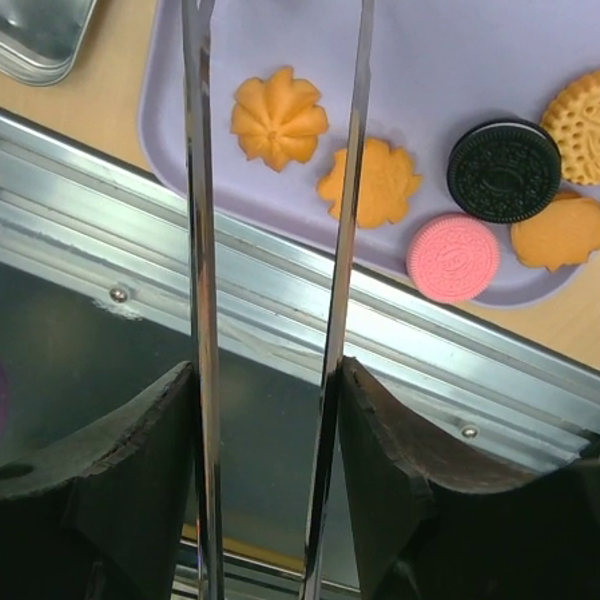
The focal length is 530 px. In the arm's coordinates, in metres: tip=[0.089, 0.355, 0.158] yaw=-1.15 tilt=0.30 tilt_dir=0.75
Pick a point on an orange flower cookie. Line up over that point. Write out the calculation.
Orange flower cookie: pixel (277, 115)
Where the gripper would land: (302, 193)
Error right in the picture ≈ -0.010 m
Error up in the picture ≈ 0.041 m
Picture right, in the arm's axes = (cos(yaw), sin(yaw)) = (cos(-1.15), sin(-1.15)) = (0.408, -0.913)
Picture up, in the arm's axes = (-sin(yaw), cos(yaw)) = (0.913, 0.408)
Move = error right · picture right + error up · picture up = -0.010 · (0.408, -0.913) + 0.041 · (0.913, 0.408) = (0.033, 0.026) m
New position = tip + move = (0.089, 0.355) + (0.033, 0.026) = (0.122, 0.381) m
Distance to move = √(0.033² + 0.026²) = 0.042 m
Already lined up (within 0.02 m)? 0.042 ≥ 0.02, so no
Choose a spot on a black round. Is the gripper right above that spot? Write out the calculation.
Black round: pixel (505, 162)
Where the gripper would land: (302, 193)
Error right in the picture ≈ 0.086 m
Error up in the picture ≈ 0.025 m
Picture right, in the arm's axes = (cos(yaw), sin(yaw)) = (cos(-1.15), sin(-1.15)) = (0.408, -0.913)
Picture up, in the arm's axes = (-sin(yaw), cos(yaw)) = (0.913, 0.408)
Move = error right · picture right + error up · picture up = 0.086 · (0.408, -0.913) + 0.025 · (0.913, 0.408) = (0.058, -0.068) m
New position = tip + move = (0.089, 0.355) + (0.058, -0.068) = (0.147, 0.287) m
Distance to move = √(0.058² + (-0.068)²) = 0.089 m
Lined up (within 0.02 m)? 0.089 ≥ 0.02, so no
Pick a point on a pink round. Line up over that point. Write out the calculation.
Pink round: pixel (455, 253)
Where the gripper would land: (302, 193)
Error right in the picture ≈ 0.074 m
Error up in the picture ≈ -0.025 m
Picture right, in the arm's axes = (cos(yaw), sin(yaw)) = (cos(-1.15), sin(-1.15)) = (0.408, -0.913)
Picture up, in the arm's axes = (-sin(yaw), cos(yaw)) = (0.913, 0.408)
Move = error right · picture right + error up · picture up = 0.074 · (0.408, -0.913) + (-0.025) · (0.913, 0.408) = (0.007, -0.078) m
New position = tip + move = (0.089, 0.355) + (0.007, -0.078) = (0.096, 0.277) m
Distance to move = √(0.007² + (-0.078)²) = 0.078 m
Already lined up (within 0.02 m)? 0.078 ≥ 0.02, so no
